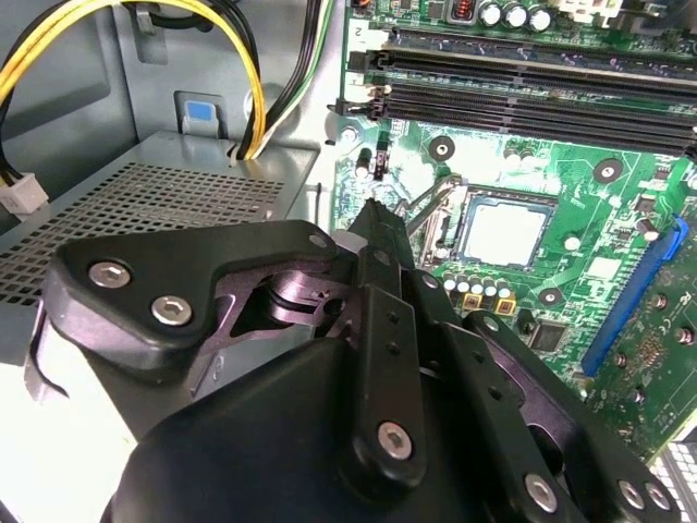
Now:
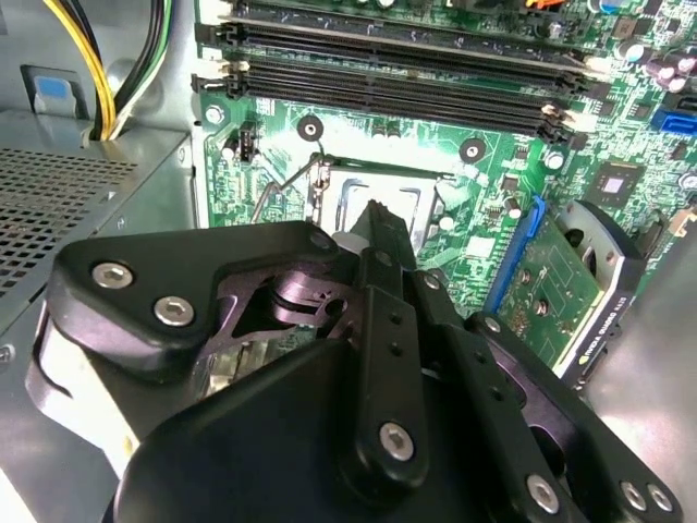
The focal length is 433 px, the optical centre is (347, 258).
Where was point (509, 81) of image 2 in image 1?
[658, 100]
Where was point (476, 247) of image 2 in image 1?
[599, 268]
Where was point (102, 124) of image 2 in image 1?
[250, 144]
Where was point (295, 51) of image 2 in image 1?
[436, 74]
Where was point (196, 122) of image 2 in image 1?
[327, 141]
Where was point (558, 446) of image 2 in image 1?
on the gripper
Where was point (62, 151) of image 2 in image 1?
[215, 170]
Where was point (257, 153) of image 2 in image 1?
[387, 171]
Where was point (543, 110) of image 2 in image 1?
[694, 130]
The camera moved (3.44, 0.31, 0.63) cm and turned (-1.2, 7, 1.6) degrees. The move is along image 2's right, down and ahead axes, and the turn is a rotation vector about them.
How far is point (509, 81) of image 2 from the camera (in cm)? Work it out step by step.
In image 1: (658, 100)
Lens distortion: small
Corrected for the turn = (658, 100) rotated by (1.2, -7, -1.6) degrees = (582, 94)
Shift in x = 582 - 509 = 73 px
Pixels from centre = 582 - 347 = 235 px
Depth = (focal length · move right - pixels from centre · move ahead) / shift = (433 · 3.44 - 235 · 0.63) / 73 = (1489.52 - 148.05) / 73 = 1341.47 / 73 = 18.4 cm
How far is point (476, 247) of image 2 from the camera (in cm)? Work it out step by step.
In image 1: (599, 268)
Lens distortion: small
Corrected for the turn = (599, 268) rotated by (1.2, -7, -1.6) degrees = (533, 253)
Shift in x = 533 - 476 = 57 px
Pixels from centre = 533 - 347 = 186 px
Depth = (focal length · move right - pixels from centre · move ahead) / shift = (433 · 3.44 - 186 · 0.63) / 57 = (1489.52 - 117.18) / 57 = 1372.34 / 57 = 24.1 cm
